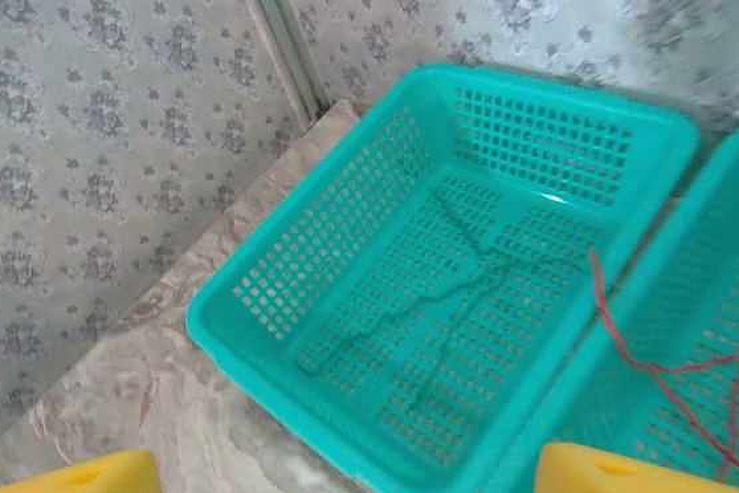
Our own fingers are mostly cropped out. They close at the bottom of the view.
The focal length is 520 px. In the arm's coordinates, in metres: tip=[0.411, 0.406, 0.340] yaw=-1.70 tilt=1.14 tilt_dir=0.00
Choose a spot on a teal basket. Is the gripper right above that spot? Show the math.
Teal basket: at (400, 314)
Where the gripper would land: below the image
Error right in the image ≈ -0.033 m
Error up in the image ≈ 0.240 m
Image right, in the arm's axes = (cos(yaw), sin(yaw)) = (cos(-1.70), sin(-1.70)) = (-0.129, -0.992)
Image up, in the arm's axes = (-sin(yaw), cos(yaw)) = (0.992, -0.129)
Move = error right · image right + error up · image up = -0.033 · (-0.129, -0.992) + 0.240 · (0.992, -0.129) = (0.242, 0.002) m
Target = tip + move = (0.411, 0.406) + (0.242, 0.002) = (0.653, 0.408) m
Distance to move = √(0.242² + 0.002²) = 0.242 m
Lined up (within 0.02 m)? 0.242 ≥ 0.02, so no
